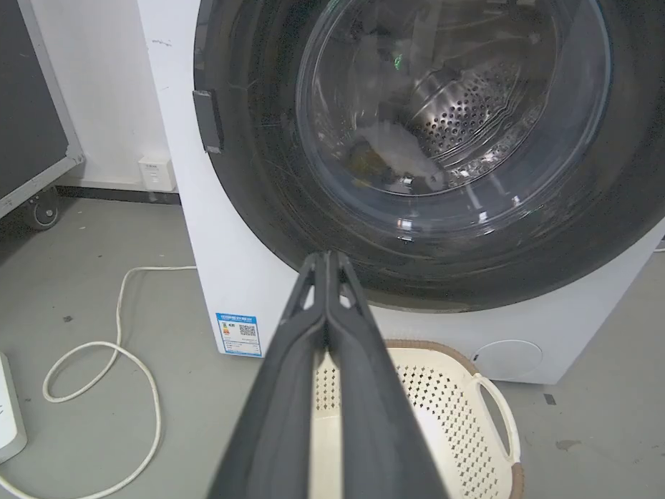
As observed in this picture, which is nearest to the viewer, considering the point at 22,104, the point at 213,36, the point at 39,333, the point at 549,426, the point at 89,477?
the point at 213,36

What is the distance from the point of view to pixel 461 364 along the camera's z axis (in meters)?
0.510

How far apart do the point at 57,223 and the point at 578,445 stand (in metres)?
1.414

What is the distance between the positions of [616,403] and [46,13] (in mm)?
1533

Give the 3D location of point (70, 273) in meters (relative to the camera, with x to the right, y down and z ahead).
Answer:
(-0.667, 0.061, 0.874)

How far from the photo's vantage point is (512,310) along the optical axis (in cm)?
51.0

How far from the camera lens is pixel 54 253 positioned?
37.06 inches

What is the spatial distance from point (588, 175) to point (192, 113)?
42.2 centimetres

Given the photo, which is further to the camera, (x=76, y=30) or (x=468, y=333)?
(x=76, y=30)

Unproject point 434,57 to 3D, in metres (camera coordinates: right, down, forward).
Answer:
(0.106, -0.200, 0.357)

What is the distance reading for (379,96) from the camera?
1.269 ft

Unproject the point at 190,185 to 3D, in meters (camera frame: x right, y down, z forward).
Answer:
(-0.178, -0.080, 0.433)

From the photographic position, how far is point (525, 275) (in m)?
0.414

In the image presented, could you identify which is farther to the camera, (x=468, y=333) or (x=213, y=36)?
(x=468, y=333)

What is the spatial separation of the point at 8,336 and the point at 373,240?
808mm

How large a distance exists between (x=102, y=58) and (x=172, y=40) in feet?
2.537

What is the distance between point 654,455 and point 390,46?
0.745 metres

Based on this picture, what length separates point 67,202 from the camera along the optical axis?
116.2 cm

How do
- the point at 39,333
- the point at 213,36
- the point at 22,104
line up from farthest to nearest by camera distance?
the point at 22,104, the point at 39,333, the point at 213,36

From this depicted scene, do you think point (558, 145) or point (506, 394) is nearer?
point (558, 145)

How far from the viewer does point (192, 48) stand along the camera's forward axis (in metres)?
0.336

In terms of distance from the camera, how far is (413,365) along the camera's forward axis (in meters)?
0.551

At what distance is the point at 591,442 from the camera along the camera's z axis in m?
0.568
